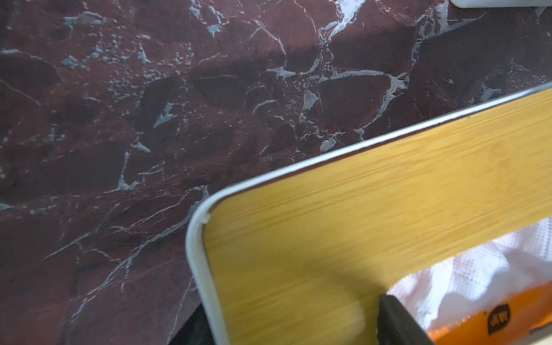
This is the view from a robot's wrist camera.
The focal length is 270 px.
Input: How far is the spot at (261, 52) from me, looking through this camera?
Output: Somewhere near 17.6 cm.
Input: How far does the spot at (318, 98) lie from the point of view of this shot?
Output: That's 18.3 cm.
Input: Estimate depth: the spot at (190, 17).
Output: Maybe 16.7 cm.
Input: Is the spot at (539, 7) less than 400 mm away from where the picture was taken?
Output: yes
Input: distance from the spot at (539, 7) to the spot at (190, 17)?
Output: Around 31.6 cm, point to point.
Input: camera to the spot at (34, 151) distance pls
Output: Approximately 15.4 cm.
